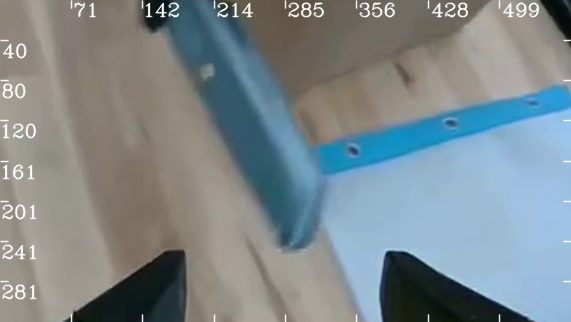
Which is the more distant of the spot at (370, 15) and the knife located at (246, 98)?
spot at (370, 15)
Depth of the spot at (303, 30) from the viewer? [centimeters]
37
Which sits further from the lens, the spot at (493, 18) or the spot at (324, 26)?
spot at (493, 18)
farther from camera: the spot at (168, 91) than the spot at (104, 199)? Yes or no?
Yes
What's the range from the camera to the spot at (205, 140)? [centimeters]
42
